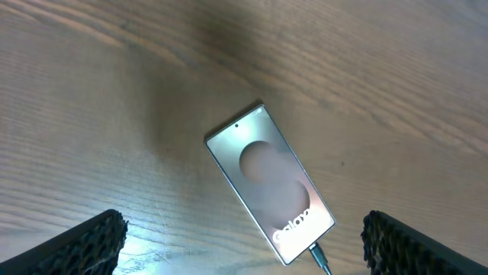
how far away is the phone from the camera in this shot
About 266 millimetres.
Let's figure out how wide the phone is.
About 77 millimetres.
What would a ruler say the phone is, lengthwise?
About 161 millimetres.
